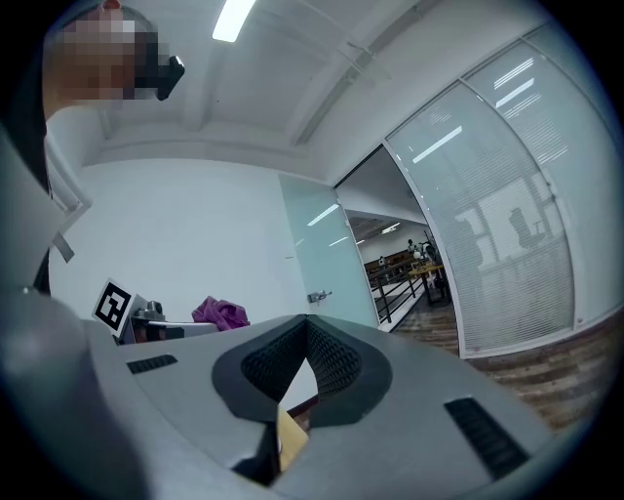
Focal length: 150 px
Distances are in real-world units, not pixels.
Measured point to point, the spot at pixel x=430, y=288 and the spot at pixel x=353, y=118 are 166.0 in apart.
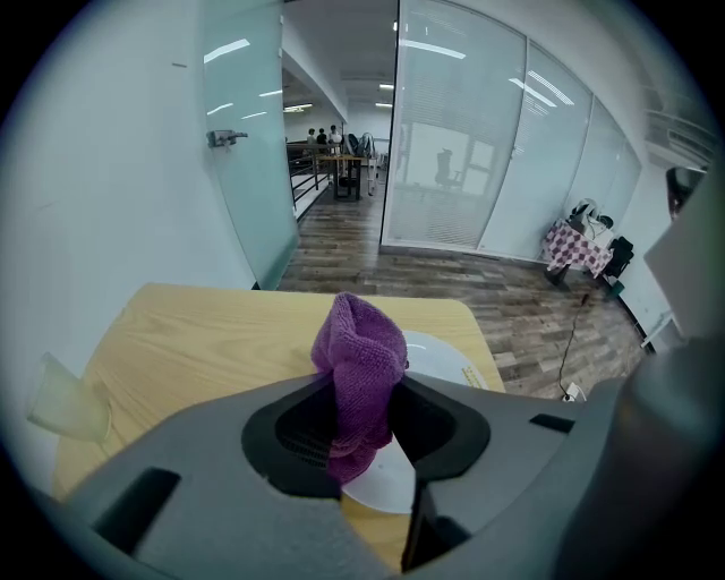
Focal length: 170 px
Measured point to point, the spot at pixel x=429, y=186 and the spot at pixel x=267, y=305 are 65.0 in apart.
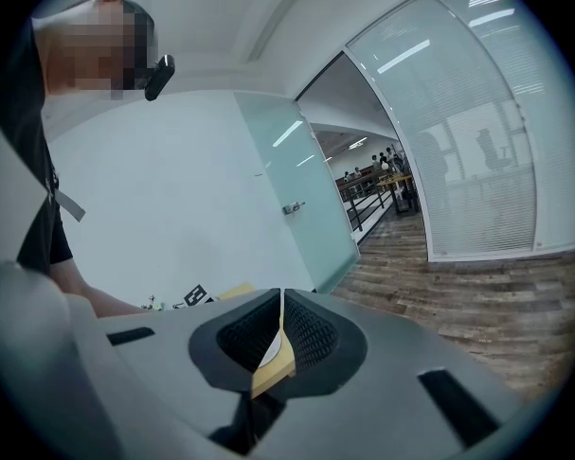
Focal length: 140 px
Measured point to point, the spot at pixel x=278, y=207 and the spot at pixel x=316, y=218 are 17.3 in apart.
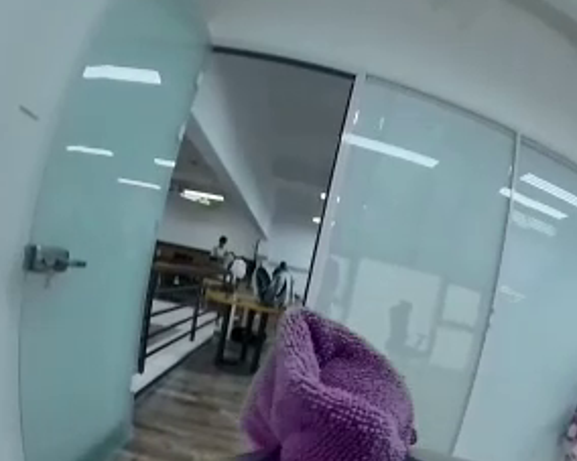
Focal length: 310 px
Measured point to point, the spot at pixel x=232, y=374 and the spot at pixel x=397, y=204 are 93.7 in apart.
